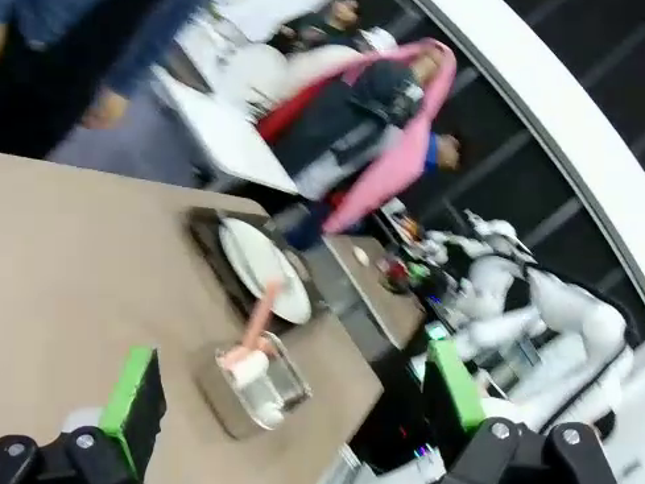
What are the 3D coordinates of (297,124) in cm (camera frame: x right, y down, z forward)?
(-10.5, -50.8, 203.5)

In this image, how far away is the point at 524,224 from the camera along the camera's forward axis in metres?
4.150

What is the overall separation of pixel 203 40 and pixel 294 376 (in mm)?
1646

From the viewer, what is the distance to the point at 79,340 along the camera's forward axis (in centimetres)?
46.9

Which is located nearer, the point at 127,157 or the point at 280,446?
the point at 280,446

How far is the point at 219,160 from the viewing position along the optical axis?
131.6cm

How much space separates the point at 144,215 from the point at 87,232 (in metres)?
0.161

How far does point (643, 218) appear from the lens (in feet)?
11.553

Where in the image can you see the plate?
[257, 271]

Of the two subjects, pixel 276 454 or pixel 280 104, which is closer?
pixel 276 454

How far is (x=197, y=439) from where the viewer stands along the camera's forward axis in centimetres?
53.1

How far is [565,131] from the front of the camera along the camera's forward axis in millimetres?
3735

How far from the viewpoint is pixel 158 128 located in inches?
118.03

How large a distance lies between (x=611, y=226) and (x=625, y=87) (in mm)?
1229

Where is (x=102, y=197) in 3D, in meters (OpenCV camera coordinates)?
(-0.332, -0.066, 0.671)

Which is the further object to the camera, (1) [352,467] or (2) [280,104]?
(2) [280,104]

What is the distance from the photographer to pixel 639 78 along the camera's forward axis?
3.437 m

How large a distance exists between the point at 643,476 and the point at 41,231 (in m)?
3.791
